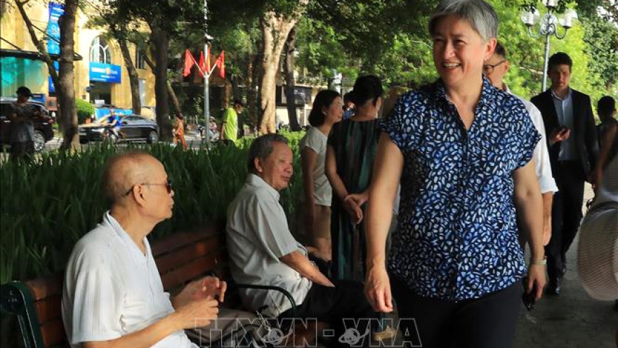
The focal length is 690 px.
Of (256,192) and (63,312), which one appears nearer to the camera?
(63,312)

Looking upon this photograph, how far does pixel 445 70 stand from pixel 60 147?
4.40m

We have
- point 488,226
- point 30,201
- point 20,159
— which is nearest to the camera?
point 488,226

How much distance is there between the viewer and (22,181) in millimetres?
3887

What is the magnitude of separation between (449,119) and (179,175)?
3.25 meters

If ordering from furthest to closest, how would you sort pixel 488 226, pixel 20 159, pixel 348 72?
pixel 348 72 > pixel 20 159 > pixel 488 226

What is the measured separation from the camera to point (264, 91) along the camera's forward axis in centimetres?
1558

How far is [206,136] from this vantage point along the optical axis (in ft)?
41.9

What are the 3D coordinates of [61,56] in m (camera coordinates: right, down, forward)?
(-3.92, -1.86, 10.99)

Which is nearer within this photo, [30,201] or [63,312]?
[63,312]

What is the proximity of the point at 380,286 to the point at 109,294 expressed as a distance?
918 mm

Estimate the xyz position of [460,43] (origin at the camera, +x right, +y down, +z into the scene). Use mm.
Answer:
(503, -432, 2305)

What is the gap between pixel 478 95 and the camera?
2.40 m

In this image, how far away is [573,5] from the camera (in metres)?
13.8

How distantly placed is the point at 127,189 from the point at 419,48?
24.6 meters

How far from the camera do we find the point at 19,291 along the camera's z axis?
7.18ft

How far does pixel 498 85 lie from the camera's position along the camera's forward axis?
4043 mm

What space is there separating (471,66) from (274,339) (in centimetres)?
167

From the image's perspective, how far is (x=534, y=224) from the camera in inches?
103

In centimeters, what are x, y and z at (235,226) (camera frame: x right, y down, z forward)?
(-39, 28, 371)

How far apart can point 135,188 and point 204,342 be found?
0.88 m

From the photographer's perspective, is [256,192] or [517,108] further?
[256,192]

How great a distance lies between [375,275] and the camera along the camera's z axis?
230 cm
